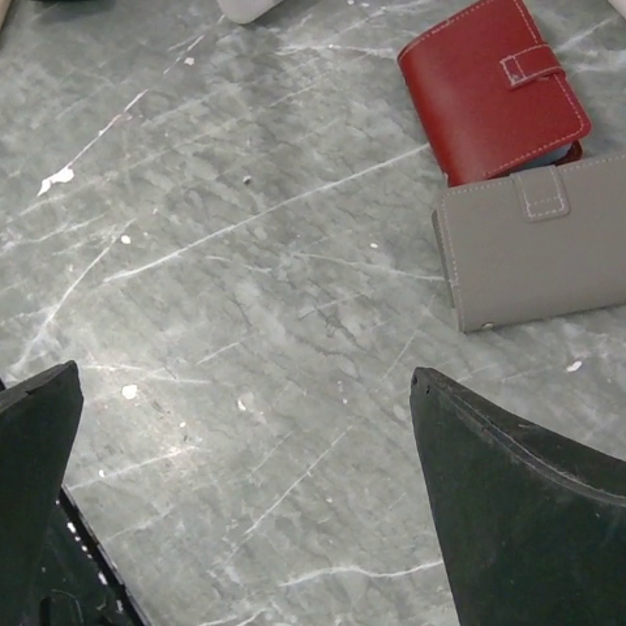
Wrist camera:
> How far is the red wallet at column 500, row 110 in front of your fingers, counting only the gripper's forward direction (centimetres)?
20.5 cm.
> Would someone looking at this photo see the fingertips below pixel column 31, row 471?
No.
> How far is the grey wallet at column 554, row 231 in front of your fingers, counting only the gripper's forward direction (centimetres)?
13.5 cm.
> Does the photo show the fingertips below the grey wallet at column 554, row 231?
Yes.
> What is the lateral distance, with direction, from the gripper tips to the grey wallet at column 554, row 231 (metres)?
Right 0.154 m.
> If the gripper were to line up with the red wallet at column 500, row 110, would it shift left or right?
Right.
